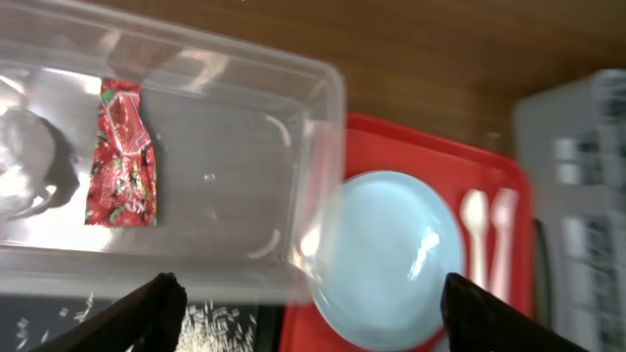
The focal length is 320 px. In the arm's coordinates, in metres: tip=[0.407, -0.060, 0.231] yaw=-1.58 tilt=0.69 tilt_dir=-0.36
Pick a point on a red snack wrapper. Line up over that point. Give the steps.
Red snack wrapper: at (123, 155)
Where the gripper would land: (249, 251)
Error right in the picture ≈ -0.116 m
Error up in the picture ≈ 0.084 m
Picture right, in the arm's axes = (cos(yaw), sin(yaw)) = (cos(-1.58), sin(-1.58)) = (-0.009, -1.000)
Picture up, in the arm's axes = (-sin(yaw), cos(yaw)) = (1.000, -0.009)
Move = error right × picture right + error up × picture up = -0.116 × (-0.009, -1.000) + 0.084 × (1.000, -0.009) = (0.085, 0.115) m
Target = tip + move = (0.407, -0.060) + (0.085, 0.115) = (0.492, 0.055) m
Distance to move = √(0.085² + 0.115²) = 0.143 m
Lined up before moving (within 0.02 m)? 0.143 ≥ 0.02, so no
